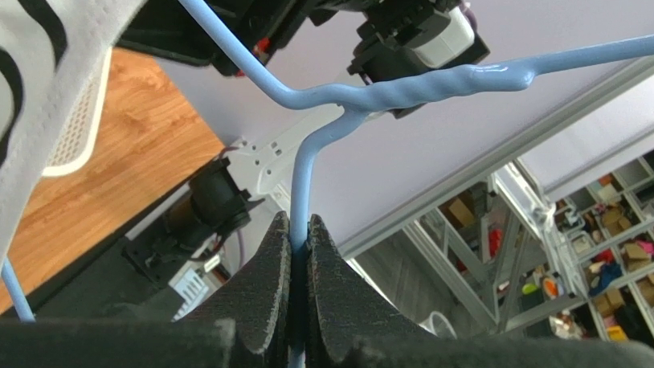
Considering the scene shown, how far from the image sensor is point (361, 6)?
0.883ft

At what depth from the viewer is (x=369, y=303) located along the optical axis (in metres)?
0.085

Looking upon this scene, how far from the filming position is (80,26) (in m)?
0.122

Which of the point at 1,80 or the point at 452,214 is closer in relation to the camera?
the point at 1,80

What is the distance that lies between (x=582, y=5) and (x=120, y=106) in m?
0.697

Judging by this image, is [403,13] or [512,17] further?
[512,17]

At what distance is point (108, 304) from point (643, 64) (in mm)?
783

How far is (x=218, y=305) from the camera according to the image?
3.22 inches

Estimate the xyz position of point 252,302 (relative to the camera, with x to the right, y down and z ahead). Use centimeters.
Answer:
(-1.2, 1.8, 8.2)

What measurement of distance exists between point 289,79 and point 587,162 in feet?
10.510

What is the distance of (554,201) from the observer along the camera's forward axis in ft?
12.256

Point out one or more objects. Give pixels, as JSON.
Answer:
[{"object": "thin wire", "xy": [384, 92]}]

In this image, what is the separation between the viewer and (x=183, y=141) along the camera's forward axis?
2.764 ft

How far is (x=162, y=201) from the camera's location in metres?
0.734

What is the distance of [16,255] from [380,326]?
1.942 ft

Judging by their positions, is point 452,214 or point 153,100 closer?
point 153,100

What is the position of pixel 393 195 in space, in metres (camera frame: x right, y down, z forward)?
(0.117, 0.019, 0.947)

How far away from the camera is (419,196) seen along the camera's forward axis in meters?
0.931
